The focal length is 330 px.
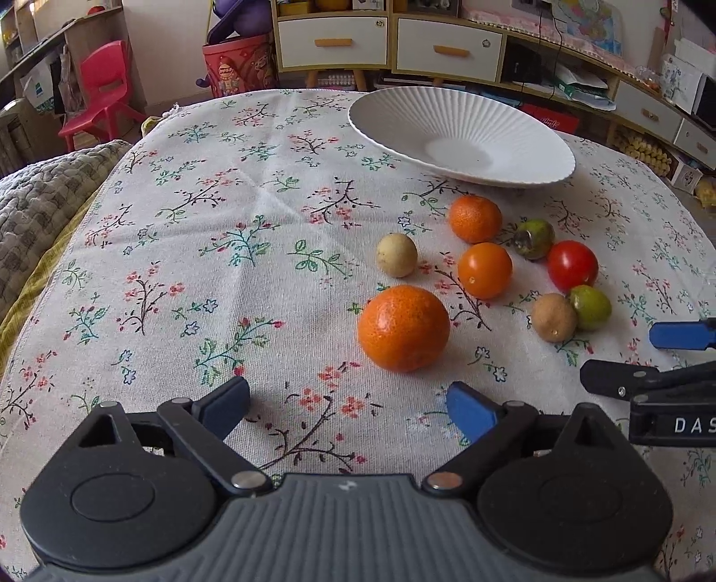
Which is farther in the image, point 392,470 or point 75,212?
point 75,212

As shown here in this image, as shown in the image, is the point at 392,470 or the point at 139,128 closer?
the point at 392,470

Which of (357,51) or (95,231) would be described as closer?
(95,231)

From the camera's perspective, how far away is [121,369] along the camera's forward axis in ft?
0.520

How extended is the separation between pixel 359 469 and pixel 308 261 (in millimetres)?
128

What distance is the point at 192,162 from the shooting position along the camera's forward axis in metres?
0.291

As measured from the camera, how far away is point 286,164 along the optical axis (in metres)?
0.275

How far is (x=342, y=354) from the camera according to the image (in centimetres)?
16.9

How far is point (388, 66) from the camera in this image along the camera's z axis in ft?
3.044

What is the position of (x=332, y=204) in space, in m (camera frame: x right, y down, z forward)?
(-0.011, -0.074, 0.237)

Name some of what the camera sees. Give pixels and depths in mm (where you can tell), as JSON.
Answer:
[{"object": "white ribbed plate", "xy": [528, 134], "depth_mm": 277}, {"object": "low drawer cabinet", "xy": [394, 45], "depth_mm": 857}, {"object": "pale round fruit", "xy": [396, 254], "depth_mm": 188}, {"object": "grey knitted blanket", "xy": [31, 211]}, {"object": "red drum", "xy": [235, 67], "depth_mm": 918}, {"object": "floral tablecloth", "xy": [224, 251], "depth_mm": 214}]

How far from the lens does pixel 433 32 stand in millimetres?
798

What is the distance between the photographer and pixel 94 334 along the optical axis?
0.561 ft

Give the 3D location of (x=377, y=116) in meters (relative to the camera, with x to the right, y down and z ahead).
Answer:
(0.028, -0.182, 0.282)

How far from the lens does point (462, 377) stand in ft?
0.523

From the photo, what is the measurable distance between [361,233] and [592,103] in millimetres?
1358

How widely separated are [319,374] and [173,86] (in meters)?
1.697

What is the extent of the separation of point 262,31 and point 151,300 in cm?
118.3
